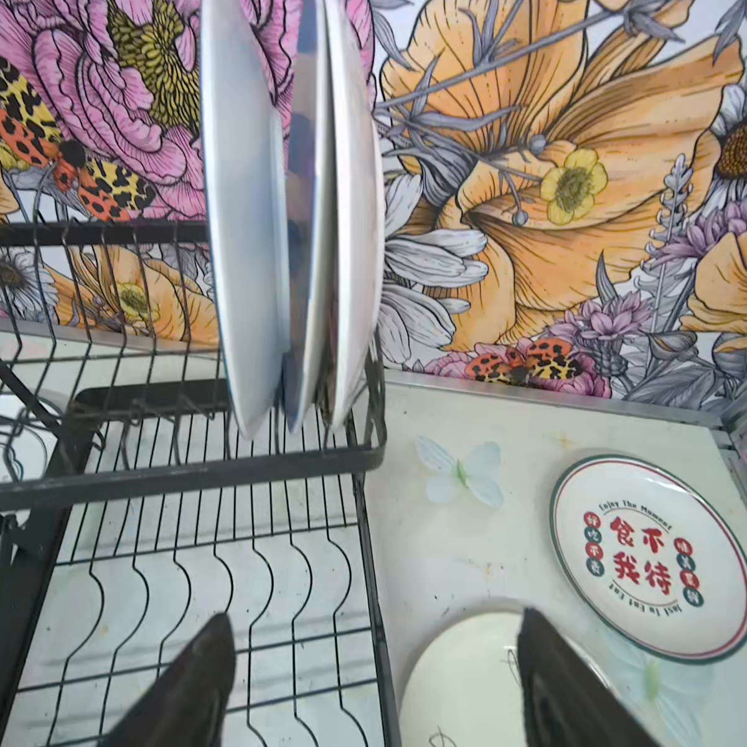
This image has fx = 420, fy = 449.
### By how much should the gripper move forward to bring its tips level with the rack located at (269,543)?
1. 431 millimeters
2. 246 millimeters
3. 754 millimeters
2

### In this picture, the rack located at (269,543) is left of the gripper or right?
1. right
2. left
2

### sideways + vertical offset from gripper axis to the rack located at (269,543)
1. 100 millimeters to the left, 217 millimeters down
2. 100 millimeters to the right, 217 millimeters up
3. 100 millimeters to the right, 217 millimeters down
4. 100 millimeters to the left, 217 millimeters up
1

